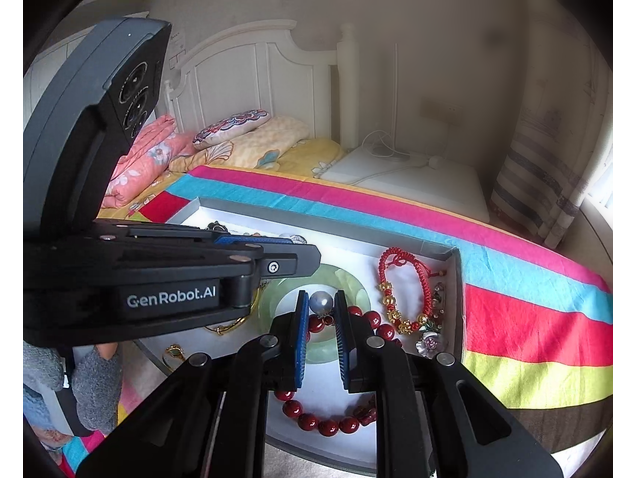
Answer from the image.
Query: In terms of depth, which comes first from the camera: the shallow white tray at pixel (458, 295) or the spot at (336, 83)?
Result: shallow white tray at pixel (458, 295)
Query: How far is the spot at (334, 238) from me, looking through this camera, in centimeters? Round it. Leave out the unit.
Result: 21
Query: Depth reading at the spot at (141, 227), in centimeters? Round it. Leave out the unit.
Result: 9
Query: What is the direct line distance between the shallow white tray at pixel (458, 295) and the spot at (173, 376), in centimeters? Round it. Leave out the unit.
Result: 17
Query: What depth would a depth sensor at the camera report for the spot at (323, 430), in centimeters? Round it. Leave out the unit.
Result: 9
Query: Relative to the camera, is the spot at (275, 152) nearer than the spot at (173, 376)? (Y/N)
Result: N
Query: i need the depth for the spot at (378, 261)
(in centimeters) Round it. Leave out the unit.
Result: 20
